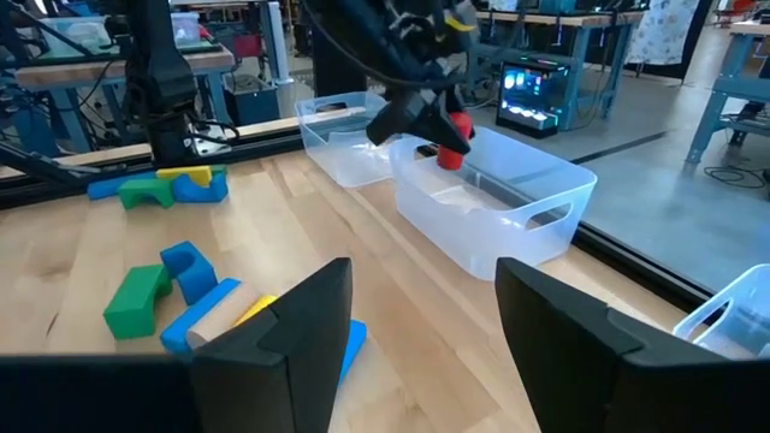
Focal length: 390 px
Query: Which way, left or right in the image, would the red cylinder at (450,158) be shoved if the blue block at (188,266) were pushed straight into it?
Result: Right
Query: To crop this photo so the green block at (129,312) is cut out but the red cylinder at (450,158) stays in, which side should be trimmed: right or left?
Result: Left
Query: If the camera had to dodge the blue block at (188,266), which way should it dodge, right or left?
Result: Right
